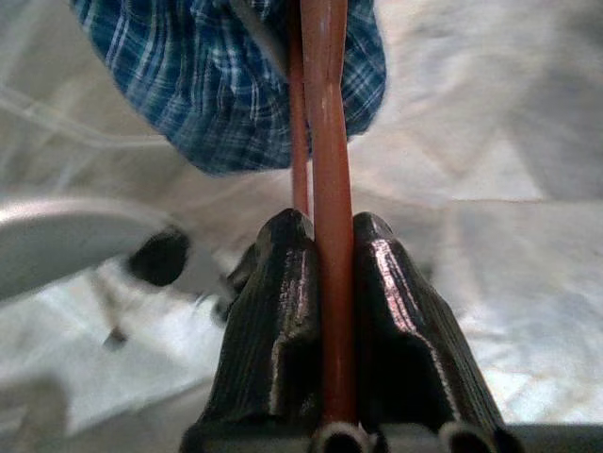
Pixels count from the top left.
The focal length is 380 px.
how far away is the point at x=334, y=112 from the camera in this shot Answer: About 3.6 inches.
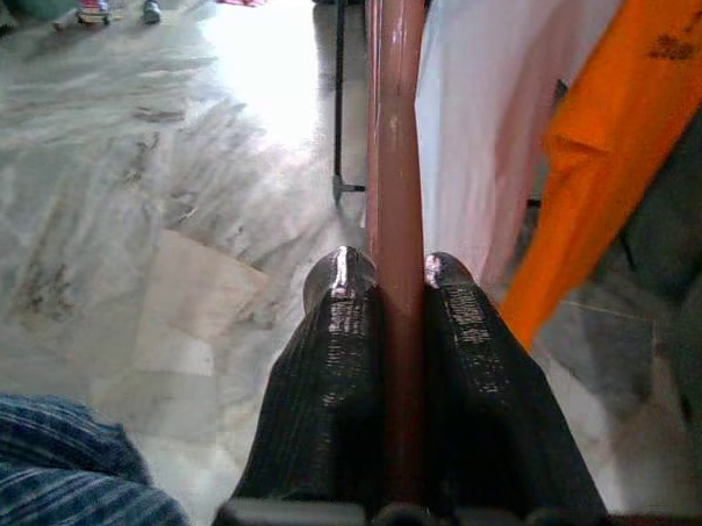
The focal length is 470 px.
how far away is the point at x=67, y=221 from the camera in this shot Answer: About 43.1 inches.
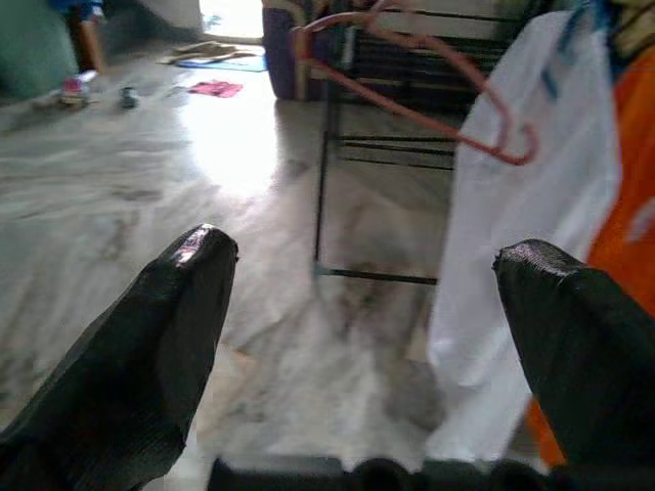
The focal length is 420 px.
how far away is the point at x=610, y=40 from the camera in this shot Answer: About 16.6 inches.
